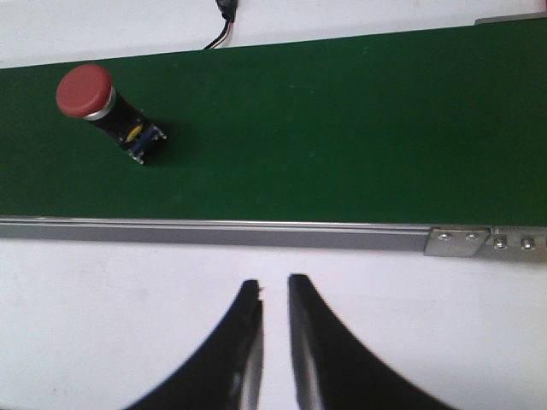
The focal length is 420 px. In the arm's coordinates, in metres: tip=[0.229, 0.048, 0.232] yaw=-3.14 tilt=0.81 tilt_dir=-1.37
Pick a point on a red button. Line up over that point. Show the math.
Red button: pixel (84, 89)
Where the gripper would land: (334, 352)
Offset right in the image ≈ -0.130 m
Offset up in the image ≈ 0.146 m
Image right, in the arm's axes = (cos(yaw), sin(yaw)) = (cos(-3.14), sin(-3.14)) = (-1.000, -0.002)
Image up, in the arm's axes = (-sin(yaw), cos(yaw)) = (0.002, -1.000)
Move = offset right × image right + offset up × image up = -0.130 × (-1.000, -0.002) + 0.146 × (0.002, -1.000) = (0.130, -0.146) m
Goal = tip + move = (0.229, 0.048) + (0.130, -0.146) = (0.359, -0.098) m
Length of the move = √(0.130² + (-0.146)²) = 0.195 m
Lined up before moving (within 0.02 m)? 0.195 ≥ 0.02, so no
